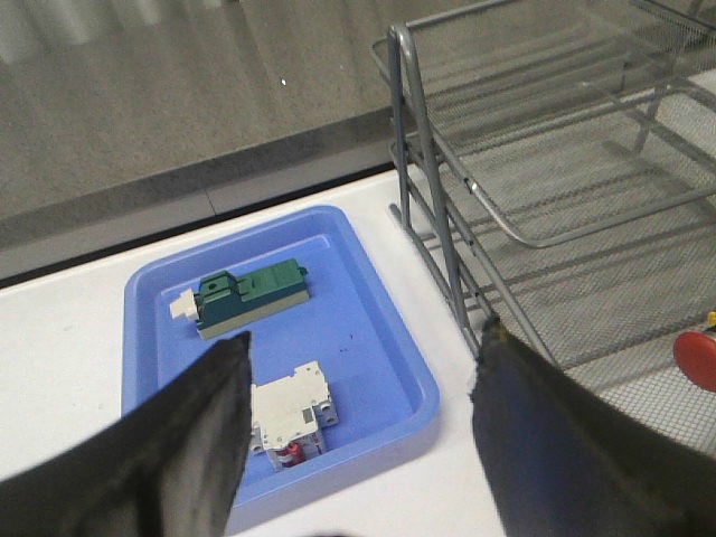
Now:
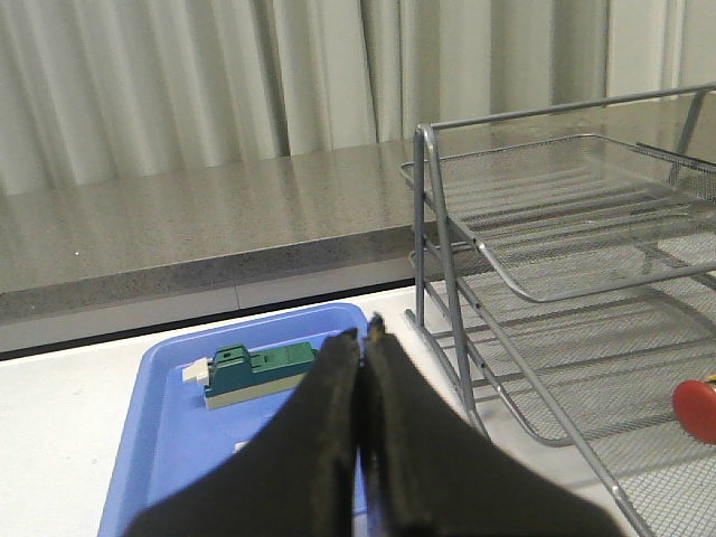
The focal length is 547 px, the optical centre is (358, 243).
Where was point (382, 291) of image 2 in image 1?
[361, 179]
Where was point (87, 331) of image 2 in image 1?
[61, 256]
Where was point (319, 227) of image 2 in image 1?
[287, 116]
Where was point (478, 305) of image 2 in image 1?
[471, 242]
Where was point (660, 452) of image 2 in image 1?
[649, 354]
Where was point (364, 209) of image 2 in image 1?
[334, 85]
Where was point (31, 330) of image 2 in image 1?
[1, 263]
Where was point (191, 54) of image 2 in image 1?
out of view
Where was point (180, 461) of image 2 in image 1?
hidden
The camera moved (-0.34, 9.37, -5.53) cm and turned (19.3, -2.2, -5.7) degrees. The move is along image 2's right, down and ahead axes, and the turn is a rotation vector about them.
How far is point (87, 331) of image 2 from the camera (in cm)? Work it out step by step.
Same point in image 1: (61, 256)
Lens distortion: small
Corrected for the turn = (61, 256) rotated by (-19.3, 2.2, 5.7) degrees = (62, 416)
Disparity in y = 416 - 331 = 85 px
Pixels from centre = 416 - 243 = 173 px
Depth = (focal length * move down - pixels from centre * move ahead) / disparity = (547 * 9.37 - 173 * (-5.53)) / 85 = (5125.39 - (-956.69)) / 85 = 6082.08 / 85 = 71.6 cm
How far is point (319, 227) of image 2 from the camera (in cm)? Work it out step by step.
Same point in image 1: (287, 116)
Lens distortion: small
Corrected for the turn = (287, 116) rotated by (-19.3, 2.2, 5.7) degrees = (313, 297)
Disparity in y = 297 - 227 = 70 px
Pixels from centre = 297 - 243 = 54 px
Depth = (focal length * move down - pixels from centre * move ahead) / disparity = (547 * 9.37 - 54 * (-5.53)) / 70 = (5125.39 - (-298.62)) / 70 = 5424.01 / 70 = 77.5 cm
